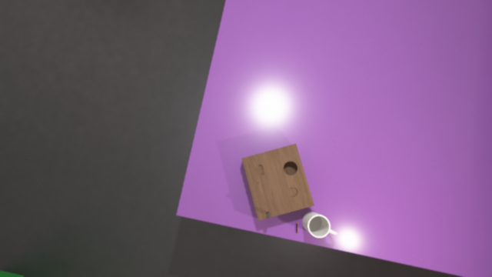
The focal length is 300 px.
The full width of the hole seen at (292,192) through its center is 1.2in.
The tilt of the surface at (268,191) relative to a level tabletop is 0°.
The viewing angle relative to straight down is 9°.
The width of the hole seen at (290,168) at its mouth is 1.8in.
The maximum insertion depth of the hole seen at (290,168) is 1.5in.
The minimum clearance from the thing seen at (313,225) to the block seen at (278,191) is 1.0in.
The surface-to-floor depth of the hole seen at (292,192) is 0.2in.
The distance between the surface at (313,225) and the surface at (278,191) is 6.8in.
